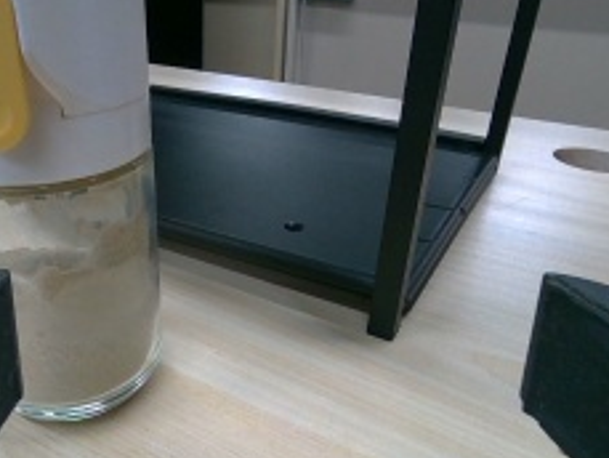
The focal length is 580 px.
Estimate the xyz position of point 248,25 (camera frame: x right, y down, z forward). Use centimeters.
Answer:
(-17.3, -60.8, 175.3)

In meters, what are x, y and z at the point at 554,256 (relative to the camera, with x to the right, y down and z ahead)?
(0.136, 0.016, 0.344)

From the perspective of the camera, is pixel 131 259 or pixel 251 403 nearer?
pixel 131 259

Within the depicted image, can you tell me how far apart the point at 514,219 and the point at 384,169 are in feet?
0.28

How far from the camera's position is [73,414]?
18.7 centimetres

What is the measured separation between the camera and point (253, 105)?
515 millimetres

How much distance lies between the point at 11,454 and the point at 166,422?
0.174ft

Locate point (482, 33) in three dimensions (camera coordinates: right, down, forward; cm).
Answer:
(40.5, -45.3, 144.4)

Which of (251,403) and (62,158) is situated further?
(251,403)

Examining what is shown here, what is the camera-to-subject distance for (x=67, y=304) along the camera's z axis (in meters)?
0.17

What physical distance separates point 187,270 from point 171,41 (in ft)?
4.79

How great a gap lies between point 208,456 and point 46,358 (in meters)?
0.06

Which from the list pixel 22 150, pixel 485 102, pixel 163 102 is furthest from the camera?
pixel 485 102

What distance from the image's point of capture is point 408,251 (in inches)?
9.28

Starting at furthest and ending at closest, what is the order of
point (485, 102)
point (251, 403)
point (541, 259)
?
point (485, 102) → point (541, 259) → point (251, 403)

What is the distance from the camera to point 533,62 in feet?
4.66

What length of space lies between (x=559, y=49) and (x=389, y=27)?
0.40 meters

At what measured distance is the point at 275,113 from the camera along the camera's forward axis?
50.8 centimetres

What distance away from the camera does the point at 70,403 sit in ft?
0.60

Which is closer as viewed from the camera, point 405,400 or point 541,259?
point 405,400

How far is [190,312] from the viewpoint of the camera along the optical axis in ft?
0.86

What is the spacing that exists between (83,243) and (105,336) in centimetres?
3.6

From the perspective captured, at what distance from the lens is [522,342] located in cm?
26.8
